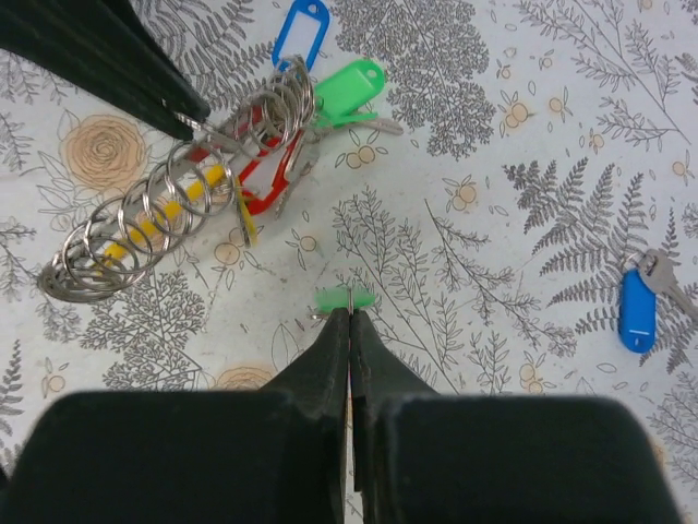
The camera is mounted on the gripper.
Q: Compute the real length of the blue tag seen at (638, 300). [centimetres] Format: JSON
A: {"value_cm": 4.8}
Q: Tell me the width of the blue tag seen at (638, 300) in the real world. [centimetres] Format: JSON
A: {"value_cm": 2.2}
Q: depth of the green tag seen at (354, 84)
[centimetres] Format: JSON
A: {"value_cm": 22.6}
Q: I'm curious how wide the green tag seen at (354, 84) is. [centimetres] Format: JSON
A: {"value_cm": 2.2}
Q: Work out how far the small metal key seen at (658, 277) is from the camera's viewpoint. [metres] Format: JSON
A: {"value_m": 0.248}
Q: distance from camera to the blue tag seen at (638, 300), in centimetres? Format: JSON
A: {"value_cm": 24.4}
